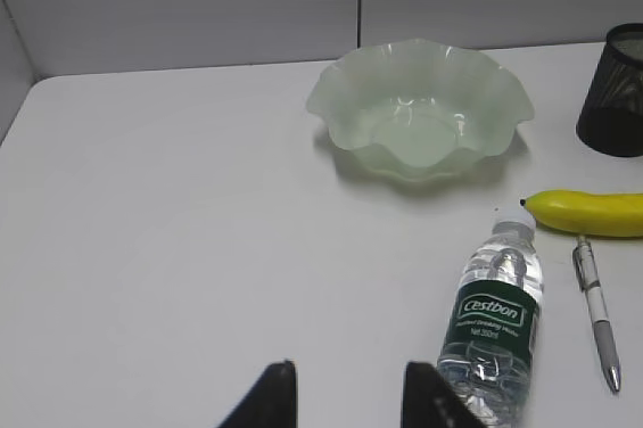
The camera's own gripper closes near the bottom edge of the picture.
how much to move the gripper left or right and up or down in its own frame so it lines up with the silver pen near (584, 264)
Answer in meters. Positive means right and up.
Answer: 0.200, -0.101
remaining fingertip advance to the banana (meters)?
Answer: 0.354
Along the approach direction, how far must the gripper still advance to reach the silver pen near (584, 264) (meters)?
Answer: 0.331
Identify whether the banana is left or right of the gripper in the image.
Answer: right
